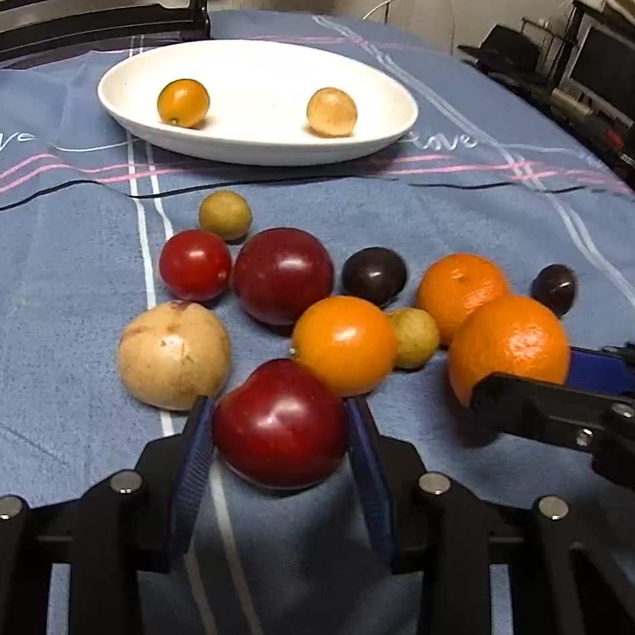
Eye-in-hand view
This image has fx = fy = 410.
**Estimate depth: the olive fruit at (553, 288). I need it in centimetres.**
19.2 centimetres

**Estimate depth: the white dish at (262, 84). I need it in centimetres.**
34.8 centimetres

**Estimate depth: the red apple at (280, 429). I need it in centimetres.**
10.9 centimetres

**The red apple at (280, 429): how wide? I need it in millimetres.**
37 millimetres

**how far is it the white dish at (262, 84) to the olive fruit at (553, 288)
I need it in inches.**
12.0 inches

